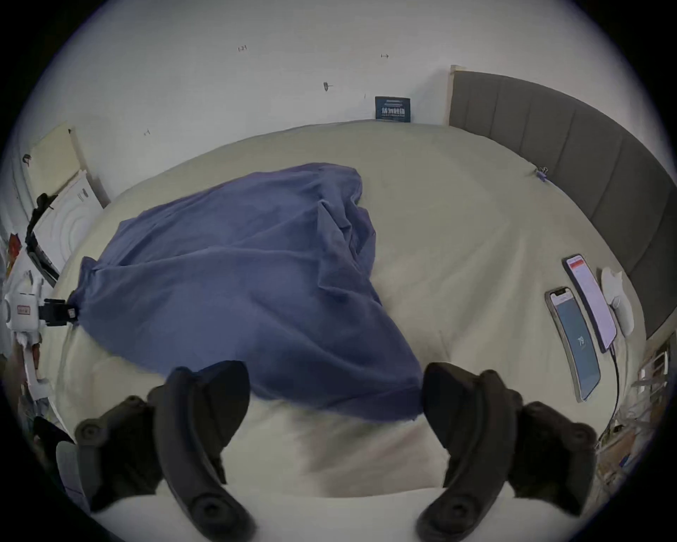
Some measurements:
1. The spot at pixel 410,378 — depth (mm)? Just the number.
145
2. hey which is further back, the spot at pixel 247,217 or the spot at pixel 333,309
spot at pixel 247,217
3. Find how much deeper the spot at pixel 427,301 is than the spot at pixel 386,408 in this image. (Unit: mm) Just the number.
28
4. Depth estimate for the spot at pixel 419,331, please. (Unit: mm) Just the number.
148
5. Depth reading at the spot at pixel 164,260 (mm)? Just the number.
248
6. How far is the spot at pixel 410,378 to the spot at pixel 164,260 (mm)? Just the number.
378
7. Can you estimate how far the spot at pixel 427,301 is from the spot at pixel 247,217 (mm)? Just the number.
283
